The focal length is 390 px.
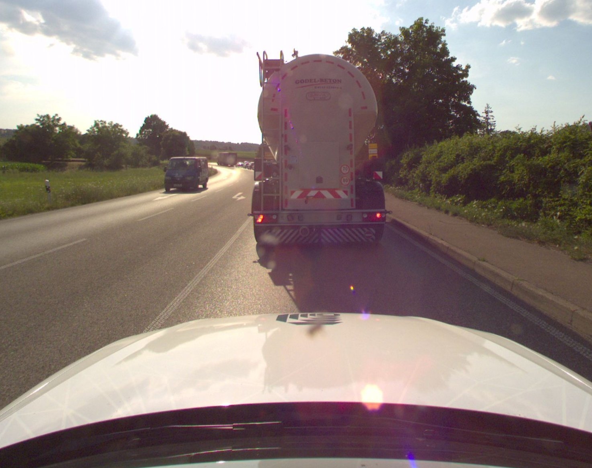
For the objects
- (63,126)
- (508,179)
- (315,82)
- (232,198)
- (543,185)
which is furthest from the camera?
(63,126)

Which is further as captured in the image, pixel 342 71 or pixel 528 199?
pixel 528 199

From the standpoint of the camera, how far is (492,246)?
6.74m

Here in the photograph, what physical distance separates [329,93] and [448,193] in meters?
7.73

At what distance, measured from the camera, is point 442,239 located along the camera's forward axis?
7.48m

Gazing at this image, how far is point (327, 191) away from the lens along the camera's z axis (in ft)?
23.4

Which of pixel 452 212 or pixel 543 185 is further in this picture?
pixel 452 212

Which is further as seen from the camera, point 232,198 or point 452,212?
point 232,198

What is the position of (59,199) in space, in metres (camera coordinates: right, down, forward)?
(-9.04, -1.36, 15.09)

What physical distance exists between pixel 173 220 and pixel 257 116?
4.87 m

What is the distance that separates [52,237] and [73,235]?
424 millimetres

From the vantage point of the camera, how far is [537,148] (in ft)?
31.7

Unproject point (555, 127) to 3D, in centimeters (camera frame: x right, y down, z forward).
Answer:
(705, -285, 1016)

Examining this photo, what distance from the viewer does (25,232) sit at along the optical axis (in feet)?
30.5

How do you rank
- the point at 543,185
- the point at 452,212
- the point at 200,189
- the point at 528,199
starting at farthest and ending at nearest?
the point at 200,189
the point at 452,212
the point at 528,199
the point at 543,185

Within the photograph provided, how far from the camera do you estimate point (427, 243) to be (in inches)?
305

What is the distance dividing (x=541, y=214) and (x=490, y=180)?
3.73 meters

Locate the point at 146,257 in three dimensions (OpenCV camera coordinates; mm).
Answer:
(-2543, 351, 6868)

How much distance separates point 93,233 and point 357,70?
694 cm

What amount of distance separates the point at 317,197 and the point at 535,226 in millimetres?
4086

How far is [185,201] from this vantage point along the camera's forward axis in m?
17.6

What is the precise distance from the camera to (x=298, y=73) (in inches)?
285

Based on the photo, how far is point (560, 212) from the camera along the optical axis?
7.70 meters
